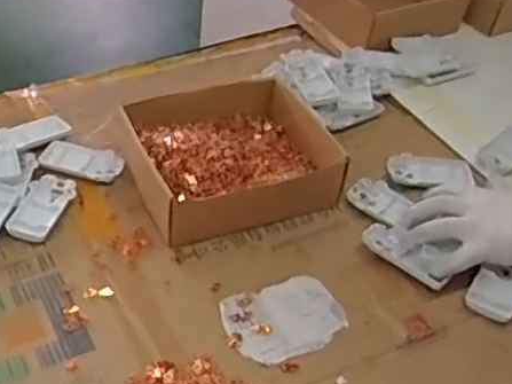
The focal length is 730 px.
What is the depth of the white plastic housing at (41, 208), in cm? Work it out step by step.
Endpoints: (61, 177), (18, 239)
Real span: about 8.4 cm
Span in pixels = sqrt((61 - 18)^2 + (239 - 177)^2) = 75 px
Distance from the camera = focal length * real span / span in pixels = 730 * 8.4 / 75 = 81.8 cm
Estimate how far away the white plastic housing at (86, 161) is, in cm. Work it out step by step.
Endpoints: (40, 153), (123, 170)
Real span: about 10.0 cm
Span in pixels = sqrt((123 - 40)^2 + (170 - 153)^2) = 85 px
Distance from the camera = focal length * real span / span in pixels = 730 * 10.0 / 85 = 85.9 cm
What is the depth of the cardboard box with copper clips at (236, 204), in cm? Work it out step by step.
Endpoints: (136, 186), (335, 137)
Real span: about 23.9 cm
Span in pixels = sqrt((335 - 136)^2 + (186 - 137)^2) = 205 px
Distance from the camera = focal length * real span / span in pixels = 730 * 23.9 / 205 = 85.1 cm
